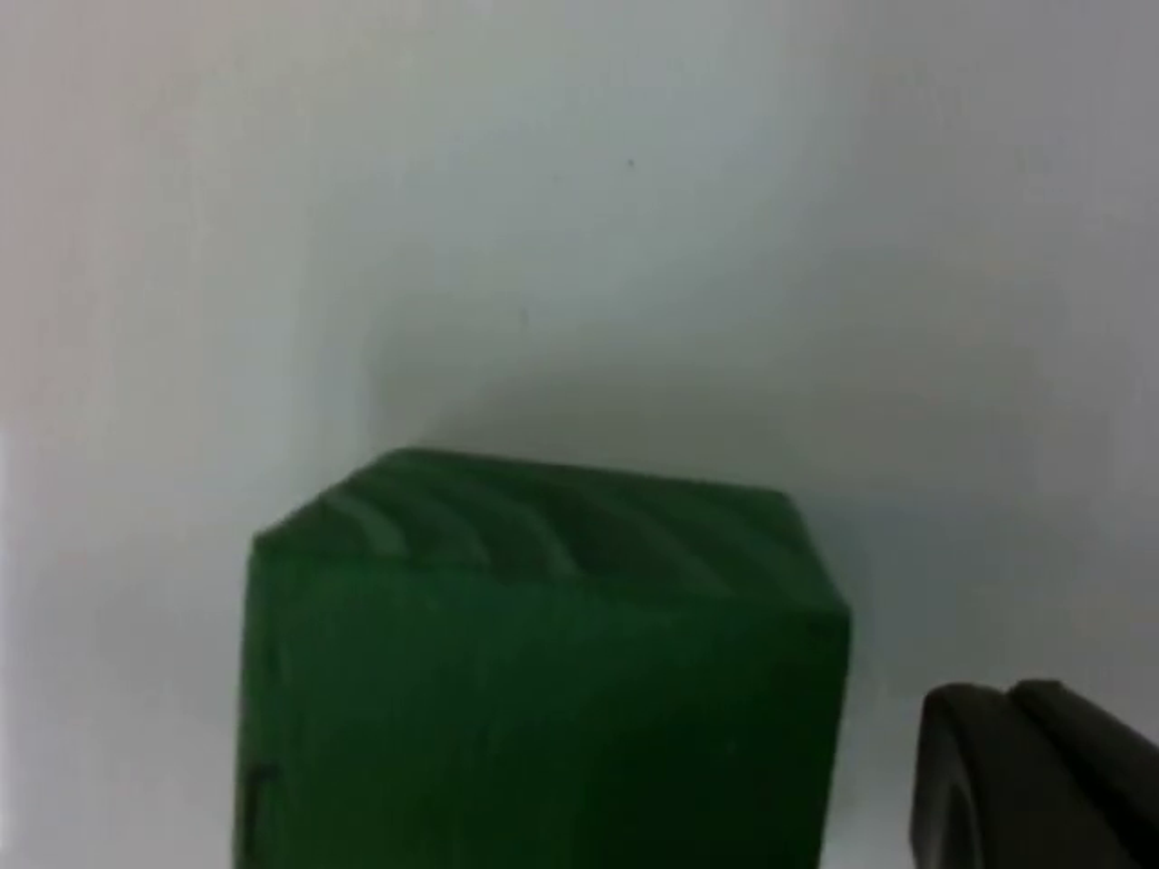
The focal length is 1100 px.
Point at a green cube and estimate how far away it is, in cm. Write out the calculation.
Pixel: (545, 661)
Edges: (243, 659), (848, 659)
Apparent size = 848 − 243 = 605 px
Physical size ≈ 4.8 cm
Depth = focal length × physical size / apparent size = 1100 × 4.8 / 605 = 8.7 cm
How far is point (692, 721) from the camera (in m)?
0.087
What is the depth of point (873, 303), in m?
0.131
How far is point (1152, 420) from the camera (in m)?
0.131
